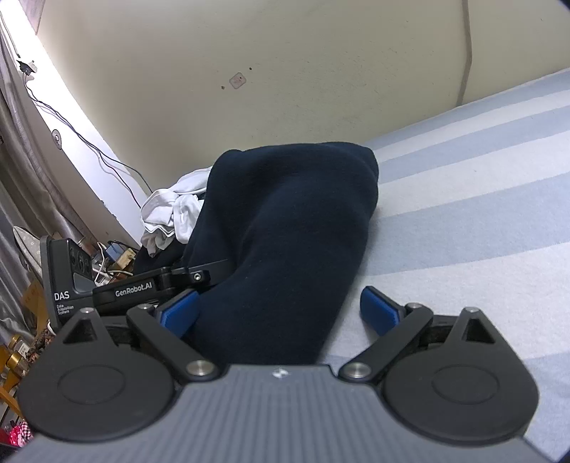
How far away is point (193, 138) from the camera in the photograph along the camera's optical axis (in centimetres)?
57.3

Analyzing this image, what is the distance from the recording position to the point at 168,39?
40.2 centimetres

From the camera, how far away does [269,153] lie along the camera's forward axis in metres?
0.18

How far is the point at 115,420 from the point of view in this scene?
3.5cm

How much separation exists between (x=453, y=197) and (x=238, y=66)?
46.1 centimetres

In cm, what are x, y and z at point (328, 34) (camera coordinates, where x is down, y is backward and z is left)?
(-32.9, -33.3, -6.2)

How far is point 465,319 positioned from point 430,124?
30.8 cm

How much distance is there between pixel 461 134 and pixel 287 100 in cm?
33.5

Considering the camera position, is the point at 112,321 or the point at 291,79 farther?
the point at 291,79

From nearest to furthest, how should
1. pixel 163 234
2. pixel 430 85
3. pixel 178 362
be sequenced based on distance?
pixel 178 362, pixel 430 85, pixel 163 234

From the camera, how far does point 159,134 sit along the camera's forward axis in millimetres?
589

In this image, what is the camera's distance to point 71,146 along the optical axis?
1.841 ft

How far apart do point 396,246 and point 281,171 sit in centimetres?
9.0

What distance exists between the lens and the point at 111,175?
0.66 m

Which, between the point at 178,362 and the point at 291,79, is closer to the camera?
the point at 178,362

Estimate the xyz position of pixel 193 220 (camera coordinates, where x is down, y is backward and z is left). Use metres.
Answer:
(-0.027, -0.373, 0.142)

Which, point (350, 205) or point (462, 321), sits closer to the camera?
point (462, 321)

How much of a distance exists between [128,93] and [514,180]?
761 millimetres

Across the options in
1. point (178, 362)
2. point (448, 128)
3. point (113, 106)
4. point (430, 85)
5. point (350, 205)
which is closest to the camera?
point (178, 362)

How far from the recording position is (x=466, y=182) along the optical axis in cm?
16.0

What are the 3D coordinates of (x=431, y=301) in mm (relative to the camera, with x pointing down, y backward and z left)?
(30, -114, -69)

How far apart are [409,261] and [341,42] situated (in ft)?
1.24

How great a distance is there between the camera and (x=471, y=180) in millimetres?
157
